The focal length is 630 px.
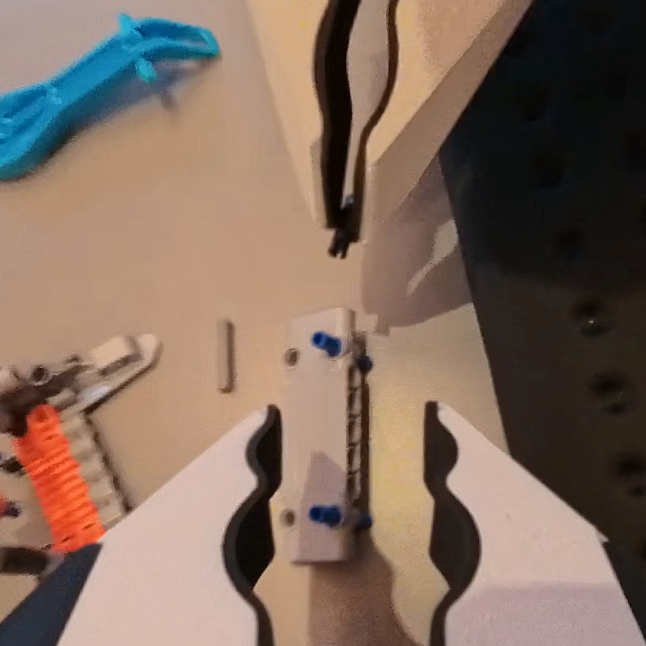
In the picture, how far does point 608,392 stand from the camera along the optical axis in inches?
6.27

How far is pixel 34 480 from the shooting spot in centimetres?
19.8

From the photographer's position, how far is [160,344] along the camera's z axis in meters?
0.214

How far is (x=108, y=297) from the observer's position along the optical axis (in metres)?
0.225

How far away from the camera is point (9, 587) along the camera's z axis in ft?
0.628

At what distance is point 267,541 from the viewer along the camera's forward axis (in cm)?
10.2

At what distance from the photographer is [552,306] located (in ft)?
0.565

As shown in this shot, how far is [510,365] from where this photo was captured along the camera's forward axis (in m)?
0.173
